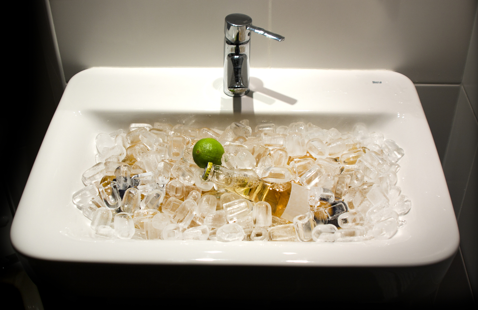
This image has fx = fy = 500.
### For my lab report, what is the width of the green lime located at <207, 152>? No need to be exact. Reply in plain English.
A grasp on the green lime located at <207, 152> requires a jaw opening of about 48 mm.

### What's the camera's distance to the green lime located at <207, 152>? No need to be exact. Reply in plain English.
By my estimate, the green lime located at <207, 152> is 752 mm from the camera.

